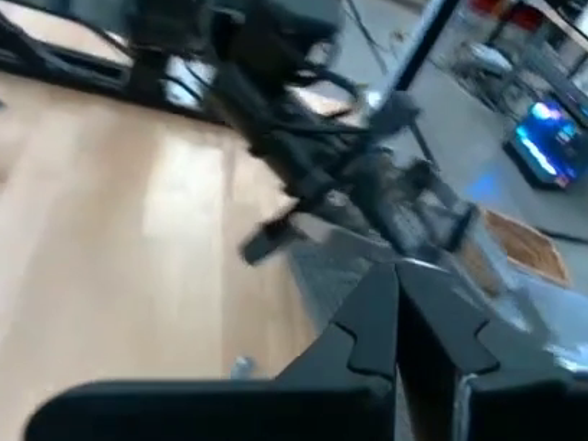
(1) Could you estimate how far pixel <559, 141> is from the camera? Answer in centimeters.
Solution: Estimated at 287.7 cm.
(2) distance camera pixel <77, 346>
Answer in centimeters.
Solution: Estimated at 45.0 cm.
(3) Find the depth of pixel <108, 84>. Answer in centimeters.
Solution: Approximately 71.2 cm.
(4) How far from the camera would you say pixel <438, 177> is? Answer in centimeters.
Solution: It's roughly 47.2 cm from the lens.
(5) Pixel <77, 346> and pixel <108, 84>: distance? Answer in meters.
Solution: Roughly 0.416 m.
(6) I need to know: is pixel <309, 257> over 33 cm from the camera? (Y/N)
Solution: Y
